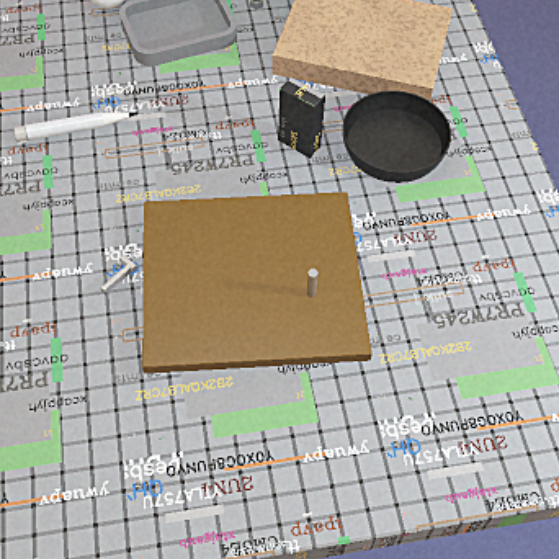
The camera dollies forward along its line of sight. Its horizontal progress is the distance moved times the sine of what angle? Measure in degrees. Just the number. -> 32
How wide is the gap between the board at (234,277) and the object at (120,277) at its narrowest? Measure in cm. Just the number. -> 0.5
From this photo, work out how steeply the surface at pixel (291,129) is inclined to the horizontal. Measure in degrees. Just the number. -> 90
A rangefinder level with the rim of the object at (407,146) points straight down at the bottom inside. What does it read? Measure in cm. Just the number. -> 1.8
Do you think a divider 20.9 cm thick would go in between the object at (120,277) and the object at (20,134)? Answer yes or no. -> no
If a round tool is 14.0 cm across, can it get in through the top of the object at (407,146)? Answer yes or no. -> no
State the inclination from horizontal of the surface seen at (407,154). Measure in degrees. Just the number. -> 0
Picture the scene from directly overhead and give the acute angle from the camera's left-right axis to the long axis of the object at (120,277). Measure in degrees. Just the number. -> 50
